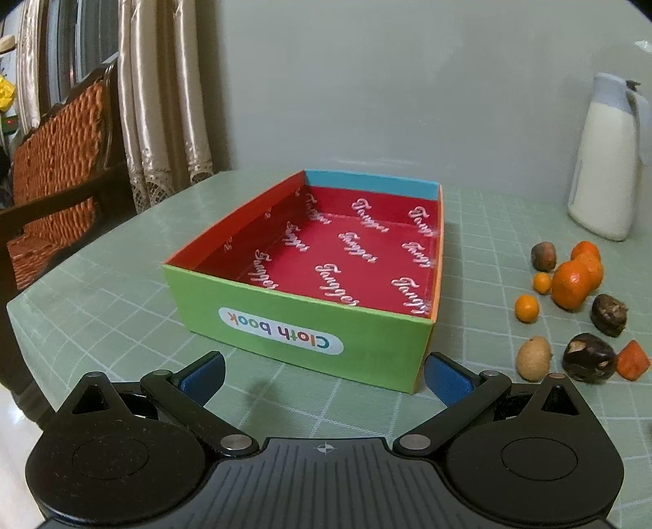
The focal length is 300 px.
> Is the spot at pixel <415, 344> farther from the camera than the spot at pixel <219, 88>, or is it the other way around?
The spot at pixel <219, 88> is more distant.
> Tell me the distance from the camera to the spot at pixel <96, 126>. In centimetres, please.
That's 57.2 centimetres.
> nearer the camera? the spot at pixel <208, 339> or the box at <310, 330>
Closer: the box at <310, 330>
